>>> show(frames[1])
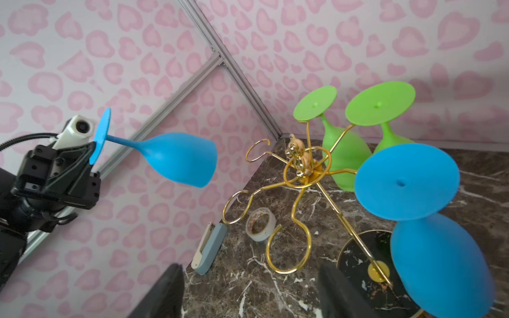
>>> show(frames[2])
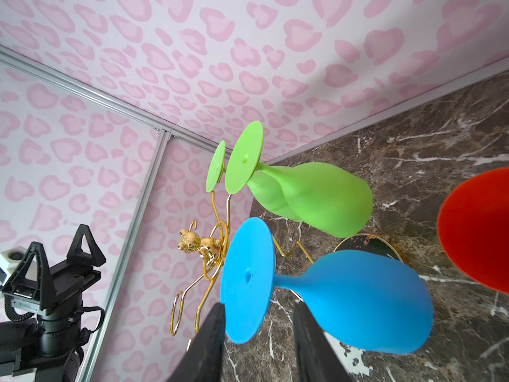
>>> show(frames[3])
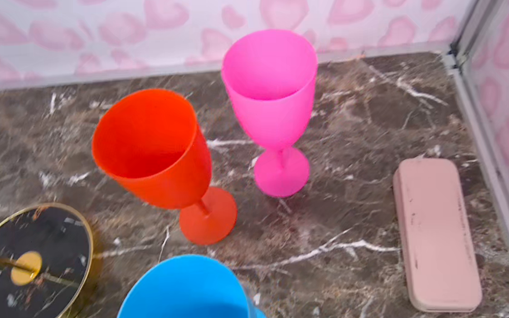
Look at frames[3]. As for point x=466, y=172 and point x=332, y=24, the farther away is point x=332, y=24.
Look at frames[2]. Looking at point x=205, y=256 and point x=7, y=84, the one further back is point x=7, y=84.
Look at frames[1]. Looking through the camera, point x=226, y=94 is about 87.8 cm away.
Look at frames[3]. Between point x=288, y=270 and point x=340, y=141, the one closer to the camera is point x=288, y=270.
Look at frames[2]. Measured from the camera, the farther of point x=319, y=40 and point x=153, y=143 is point x=153, y=143.
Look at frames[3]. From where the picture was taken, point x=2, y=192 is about 46.7 cm away.
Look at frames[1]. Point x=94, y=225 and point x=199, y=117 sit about 44.8 cm from each other.
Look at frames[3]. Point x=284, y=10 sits 48.8 cm from the camera.
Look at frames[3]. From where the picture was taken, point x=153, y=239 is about 39.0 cm away.
